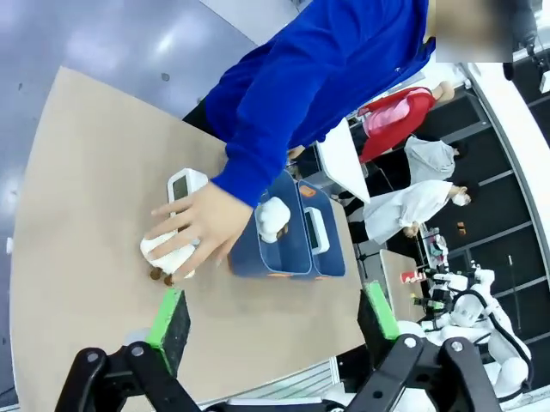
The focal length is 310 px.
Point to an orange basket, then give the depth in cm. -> This image doesn't seem to have an orange basket in it.
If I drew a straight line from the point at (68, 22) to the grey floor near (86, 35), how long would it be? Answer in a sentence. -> The distance is about 15.2 cm.
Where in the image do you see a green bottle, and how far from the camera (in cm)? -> I can't find the green bottle in this picture.
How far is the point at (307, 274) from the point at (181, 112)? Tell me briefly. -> Around 151.5 cm, point to point.
